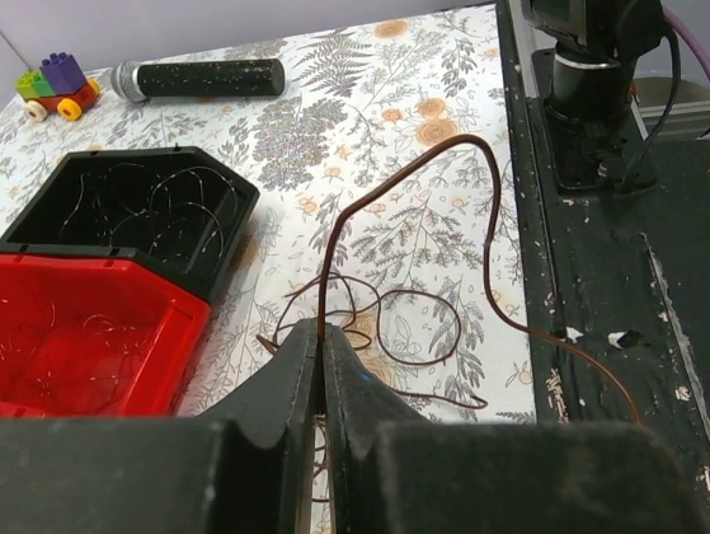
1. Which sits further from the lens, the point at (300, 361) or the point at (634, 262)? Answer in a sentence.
The point at (634, 262) is deeper.
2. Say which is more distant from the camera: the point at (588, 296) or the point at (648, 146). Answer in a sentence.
The point at (648, 146) lies farther out.
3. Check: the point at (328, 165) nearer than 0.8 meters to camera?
Yes
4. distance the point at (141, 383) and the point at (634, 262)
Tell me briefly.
Roughly 0.346 meters.
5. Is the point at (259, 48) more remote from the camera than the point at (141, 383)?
Yes
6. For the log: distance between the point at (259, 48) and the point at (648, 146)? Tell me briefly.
Close to 0.480 meters.
